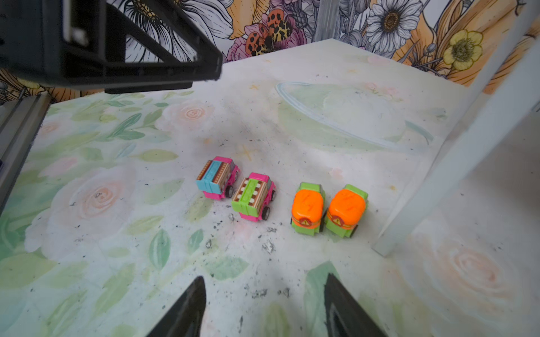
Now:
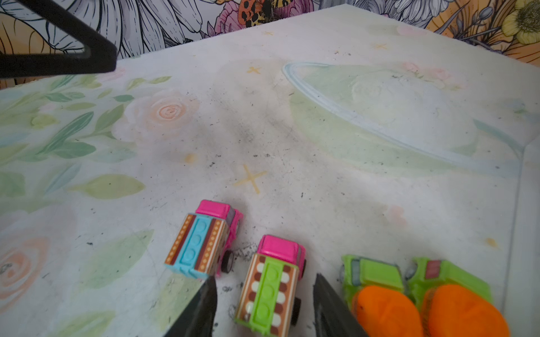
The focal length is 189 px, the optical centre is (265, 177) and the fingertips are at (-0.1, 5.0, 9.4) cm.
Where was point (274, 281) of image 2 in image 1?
[252, 186]
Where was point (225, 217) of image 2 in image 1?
[229, 162]
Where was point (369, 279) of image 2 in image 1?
[303, 188]
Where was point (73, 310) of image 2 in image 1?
[140, 214]
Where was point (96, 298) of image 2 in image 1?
[153, 209]
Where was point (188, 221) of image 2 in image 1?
[208, 163]
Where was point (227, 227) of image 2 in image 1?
[230, 169]
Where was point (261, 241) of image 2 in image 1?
[249, 175]
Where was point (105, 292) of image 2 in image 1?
[158, 206]
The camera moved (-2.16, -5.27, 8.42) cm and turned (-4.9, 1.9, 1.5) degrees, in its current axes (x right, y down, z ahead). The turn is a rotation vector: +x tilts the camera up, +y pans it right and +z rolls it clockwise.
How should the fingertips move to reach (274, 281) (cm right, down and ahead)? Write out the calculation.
In image 1: (252, 186)
Lens distortion: small
Corrected for the turn = (252, 186) rotated by (4.9, -1.9, -1.5) degrees = (246, 170)
Shift in y = 170 − 281 = -111 px
Pixels from centre = 170 − 177 = -7 px
Depth = (focal length × move down − pixels from centre × move ahead) ÷ shift = (189 × (-5.27) − (-7) × 8.42) ÷ (-111) = (-996.03 − (-58.94)) ÷ (-111) = -937.09 ÷ (-111) = 8.4 cm
Right of the camera ≈ 0.4 cm
Down from the camera ≈ 4.3 cm
Offset = (right, down, depth) − fingertips = (0.4, 4.3, 8.4) − (-0.1, 5.0, 9.4) = (0.5, -0.7, -1.0) cm
Would closing now pinch that exact spot? maybe
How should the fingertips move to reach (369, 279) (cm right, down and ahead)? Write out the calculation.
In image 1: (303, 188)
Lens distortion: small
Corrected for the turn = (303, 188) rotated by (4.9, -1.9, -1.5) degrees = (297, 171)
Shift in y = 171 − 279 = -108 px
Pixels from centre = 171 − 177 = -6 px
Depth = (focal length × move down − pixels from centre × move ahead) ÷ shift = (189 × (-5.27) − (-6) × 8.42) ÷ (-108) = (-996.03 − (-50.52)) ÷ (-108) = -945.51 ÷ (-108) = 8.8 cm
Right of the camera ≈ 4.8 cm
Down from the camera ≈ 4.4 cm
Offset = (right, down, depth) − fingertips = (4.8, 4.4, 8.8) − (-0.1, 5.0, 9.4) = (4.9, -0.6, -0.6) cm
Would closing now pinch that exact spot? maybe
